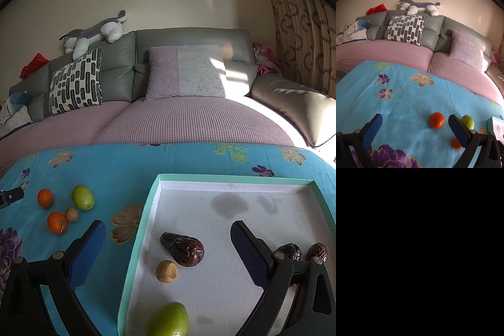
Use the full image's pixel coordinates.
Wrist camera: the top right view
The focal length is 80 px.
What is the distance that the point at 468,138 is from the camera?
0.054 metres

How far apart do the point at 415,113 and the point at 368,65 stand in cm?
27.1

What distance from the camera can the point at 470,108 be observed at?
0.783 feet

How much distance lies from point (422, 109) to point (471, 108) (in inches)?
7.58

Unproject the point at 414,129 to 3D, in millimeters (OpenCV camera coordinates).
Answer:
(-10, 100, 152)

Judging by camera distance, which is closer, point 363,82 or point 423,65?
point 363,82

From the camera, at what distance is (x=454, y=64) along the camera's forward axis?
0.508 m

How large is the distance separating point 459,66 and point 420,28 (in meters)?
0.525

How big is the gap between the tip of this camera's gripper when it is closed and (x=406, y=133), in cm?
6.2

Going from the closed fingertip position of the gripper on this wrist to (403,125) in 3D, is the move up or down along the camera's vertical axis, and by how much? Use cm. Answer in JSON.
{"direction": "down", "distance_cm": 4.4}

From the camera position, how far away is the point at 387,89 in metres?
0.217

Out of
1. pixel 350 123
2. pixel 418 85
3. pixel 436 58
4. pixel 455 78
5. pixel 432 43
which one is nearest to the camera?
pixel 350 123

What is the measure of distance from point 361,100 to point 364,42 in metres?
0.830

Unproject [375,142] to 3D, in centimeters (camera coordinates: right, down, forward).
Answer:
(-8.5, 11.3, 10.4)

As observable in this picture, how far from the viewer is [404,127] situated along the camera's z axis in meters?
0.152

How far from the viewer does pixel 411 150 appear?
11.5 centimetres

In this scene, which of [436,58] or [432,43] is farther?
[432,43]

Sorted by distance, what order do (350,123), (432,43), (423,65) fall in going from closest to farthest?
(350,123) < (423,65) < (432,43)

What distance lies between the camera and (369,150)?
0.283ft

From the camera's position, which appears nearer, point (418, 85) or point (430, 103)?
point (430, 103)

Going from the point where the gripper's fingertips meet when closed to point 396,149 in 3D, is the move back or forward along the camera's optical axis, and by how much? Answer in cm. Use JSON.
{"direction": "back", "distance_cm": 1.8}

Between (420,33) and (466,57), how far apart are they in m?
0.478

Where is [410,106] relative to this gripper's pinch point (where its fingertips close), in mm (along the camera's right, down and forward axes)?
(-15, 12, 68)

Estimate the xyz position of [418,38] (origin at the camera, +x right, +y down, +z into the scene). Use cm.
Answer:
(-0.5, -43.0, 66.1)

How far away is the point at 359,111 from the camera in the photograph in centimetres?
14.1

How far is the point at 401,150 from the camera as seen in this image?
0.358 feet

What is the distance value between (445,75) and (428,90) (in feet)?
0.609
